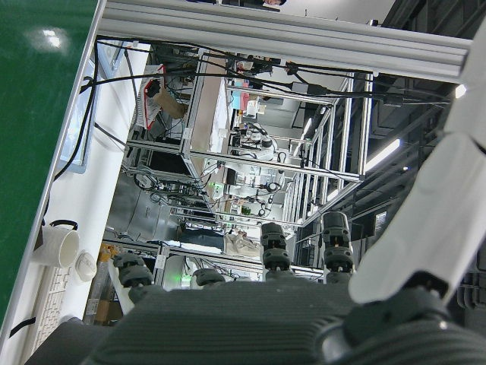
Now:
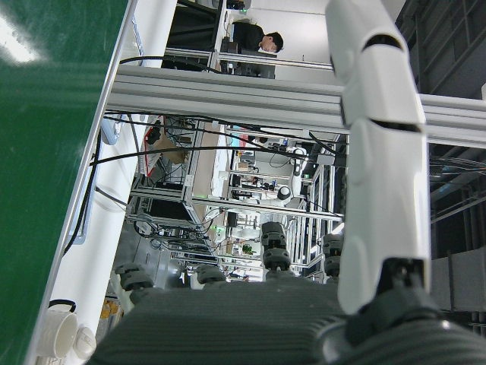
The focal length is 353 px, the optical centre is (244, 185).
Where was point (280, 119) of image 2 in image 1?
[260, 47]
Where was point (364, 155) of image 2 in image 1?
moved
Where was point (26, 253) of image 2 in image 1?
[37, 122]
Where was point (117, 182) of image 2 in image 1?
[116, 124]
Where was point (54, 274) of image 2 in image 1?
[59, 151]
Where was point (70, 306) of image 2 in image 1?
[72, 226]
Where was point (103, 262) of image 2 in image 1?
[103, 197]
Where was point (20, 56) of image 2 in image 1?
out of view
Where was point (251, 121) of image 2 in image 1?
[234, 49]
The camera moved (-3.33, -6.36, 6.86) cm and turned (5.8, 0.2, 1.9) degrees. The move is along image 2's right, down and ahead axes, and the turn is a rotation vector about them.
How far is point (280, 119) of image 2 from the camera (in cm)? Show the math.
Match in image 1: (260, 47)
Lens distortion: small
With the camera's turn undone = (260, 47) rotated by (-5.8, -0.2, -1.9) degrees = (254, 86)
Parallax in y = 86 − 119 = -33 px
Pixels from centre = 86 − 185 = -99 px
Depth = (focal length × move down − pixels from centre × move ahead) / parallax = (353 × (-6.36) − (-99) × 6.86) / (-33) = (-2245.08 − (-679.14)) / (-33) = -1565.94 / (-33) = 47.5 cm
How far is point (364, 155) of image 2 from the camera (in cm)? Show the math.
Match in image 1: it moved, so can't triangulate
Estimated depth ≈ 10.0 cm
